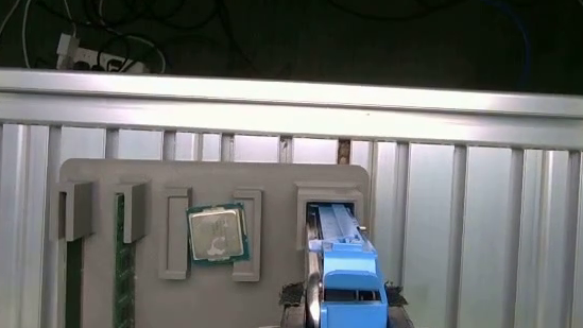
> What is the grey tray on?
A ridged metal surface
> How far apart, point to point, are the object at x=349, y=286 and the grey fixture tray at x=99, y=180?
20.7 centimetres.
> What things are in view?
Grey tray, processor chip, green sticks, blue gripper part, metal table, cables
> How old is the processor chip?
The photo can't show how old the chip is.
